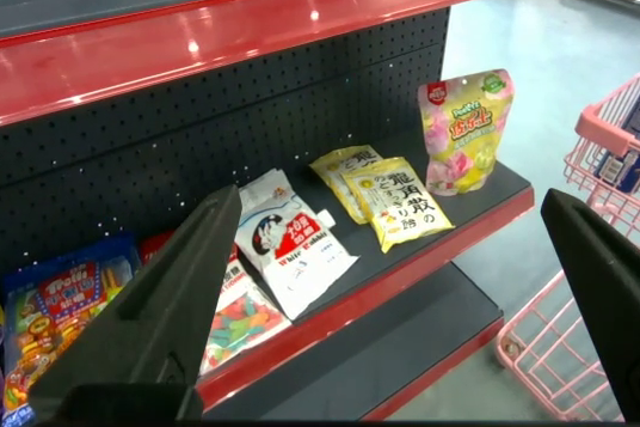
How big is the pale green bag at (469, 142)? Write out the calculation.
Physical span ~ 20.2 cm
Opposite edges: (464, 75), (474, 190)
Span in pixels = sqrt((474 - 464)**2 + (190 - 75)**2) = 115 px
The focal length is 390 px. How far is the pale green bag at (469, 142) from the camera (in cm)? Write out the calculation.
Distance from the camera = focal length * physical span / span in pixels = 390 * 20.2 / 115 = 68.5 cm
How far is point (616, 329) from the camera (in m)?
0.099
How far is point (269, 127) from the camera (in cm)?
68.4
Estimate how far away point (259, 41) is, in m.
0.267
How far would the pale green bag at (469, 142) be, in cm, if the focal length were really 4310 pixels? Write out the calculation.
Distance from the camera = focal length * physical span / span in pixels = 4310 * 20.2 / 115 = 757.1 cm
